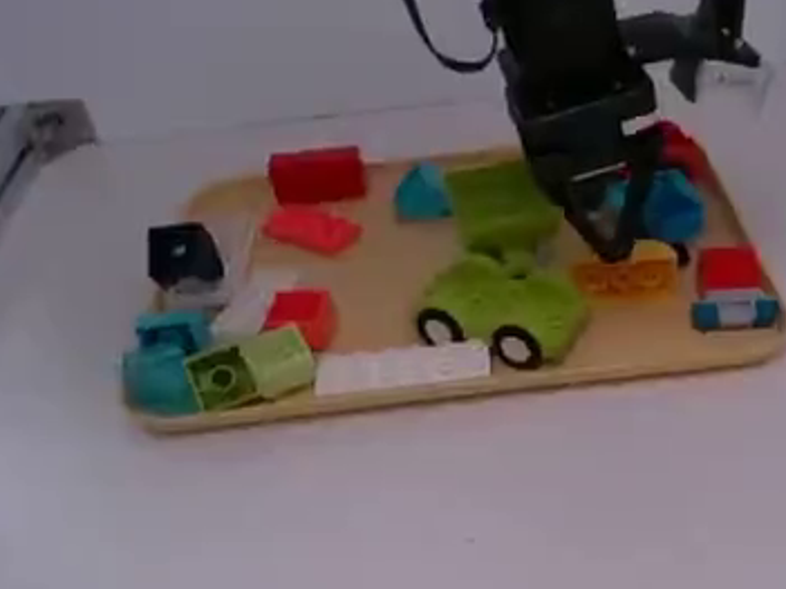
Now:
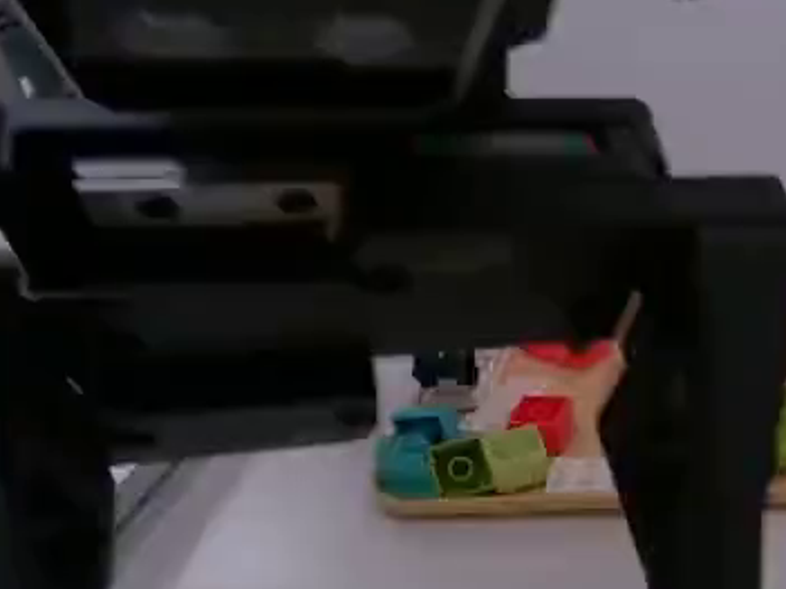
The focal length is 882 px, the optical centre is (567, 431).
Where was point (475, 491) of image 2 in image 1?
[240, 401]
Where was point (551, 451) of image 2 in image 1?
[316, 350]
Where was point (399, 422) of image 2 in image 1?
[145, 332]
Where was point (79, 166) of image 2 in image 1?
moved
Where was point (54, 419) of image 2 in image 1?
moved
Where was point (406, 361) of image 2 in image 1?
[134, 253]
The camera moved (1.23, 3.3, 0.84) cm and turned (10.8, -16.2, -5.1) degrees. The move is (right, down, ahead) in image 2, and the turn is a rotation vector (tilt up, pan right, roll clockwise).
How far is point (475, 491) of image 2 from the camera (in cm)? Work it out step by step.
In image 1: (240, 401)
Lens distortion: small
Corrected for the turn = (240, 401) rotated by (-10.8, 16.2, 5.1) degrees = (498, 549)
Disparity in y = 549 − 491 = 58 px
Pixels from centre = 549 − 431 = 118 px
Depth = (focal length × move down − pixels from centre × move ahead) / disparity = (882 × 3.3 − 118 × 0.84) / 58 = (2910.6 − 99.12) / 58 = 2811.48 / 58 = 48.5 cm
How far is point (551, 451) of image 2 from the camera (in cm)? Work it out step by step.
In image 1: (316, 350)
Lens distortion: small
Corrected for the turn = (316, 350) rotated by (-10.8, 16.2, 5.1) degrees = (573, 507)
Disparity in y = 507 − 451 = 56 px
Pixels from centre = 507 − 431 = 76 px
Depth = (focal length × move down − pixels from centre × move ahead) / disparity = (882 × 3.3 − 76 × 0.84) / 56 = (2910.6 − 63.84) / 56 = 2846.76 / 56 = 50.8 cm
